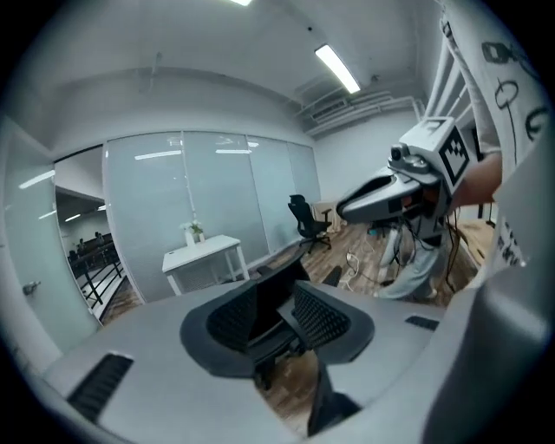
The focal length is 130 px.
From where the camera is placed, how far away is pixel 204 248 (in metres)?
1.347

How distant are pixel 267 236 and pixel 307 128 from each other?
3.208m

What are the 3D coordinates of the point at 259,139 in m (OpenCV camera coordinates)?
(-0.361, -1.555, 2.245)

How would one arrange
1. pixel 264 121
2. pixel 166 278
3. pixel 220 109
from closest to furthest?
pixel 166 278 < pixel 220 109 < pixel 264 121

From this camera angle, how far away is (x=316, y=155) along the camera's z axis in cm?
347.7

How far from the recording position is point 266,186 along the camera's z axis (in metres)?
2.386

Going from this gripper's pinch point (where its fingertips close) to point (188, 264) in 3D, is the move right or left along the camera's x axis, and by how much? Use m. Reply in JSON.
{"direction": "left", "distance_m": 0.890}

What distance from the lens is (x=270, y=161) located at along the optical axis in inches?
95.45

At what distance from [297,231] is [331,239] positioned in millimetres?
801

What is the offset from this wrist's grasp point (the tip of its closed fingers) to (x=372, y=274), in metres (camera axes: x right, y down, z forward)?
(1.135, 0.605, 1.220)

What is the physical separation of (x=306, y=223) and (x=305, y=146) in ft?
7.453

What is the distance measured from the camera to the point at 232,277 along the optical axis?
5.995 ft

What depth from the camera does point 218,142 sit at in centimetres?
174.1

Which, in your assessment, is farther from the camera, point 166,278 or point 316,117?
point 316,117

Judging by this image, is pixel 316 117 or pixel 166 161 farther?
pixel 316 117

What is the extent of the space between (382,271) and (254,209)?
210.3cm

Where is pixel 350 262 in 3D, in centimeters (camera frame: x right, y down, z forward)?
(103.6, 60.2, 169.8)

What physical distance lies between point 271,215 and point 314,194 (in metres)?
1.587

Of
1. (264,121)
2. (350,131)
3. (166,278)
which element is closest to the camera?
(166,278)

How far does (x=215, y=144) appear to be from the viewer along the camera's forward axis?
5.642 feet

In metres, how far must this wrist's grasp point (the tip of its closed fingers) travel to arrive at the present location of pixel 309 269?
1.834

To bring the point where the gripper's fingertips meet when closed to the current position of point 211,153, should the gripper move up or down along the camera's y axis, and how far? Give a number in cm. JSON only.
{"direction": "up", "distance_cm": 105.7}

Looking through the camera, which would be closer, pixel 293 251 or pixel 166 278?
pixel 166 278

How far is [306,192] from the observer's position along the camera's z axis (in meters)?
3.209

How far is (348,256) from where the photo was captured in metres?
1.859

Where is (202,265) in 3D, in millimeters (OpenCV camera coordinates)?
(-1050, 625, 1603)

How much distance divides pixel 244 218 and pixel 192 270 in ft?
3.600
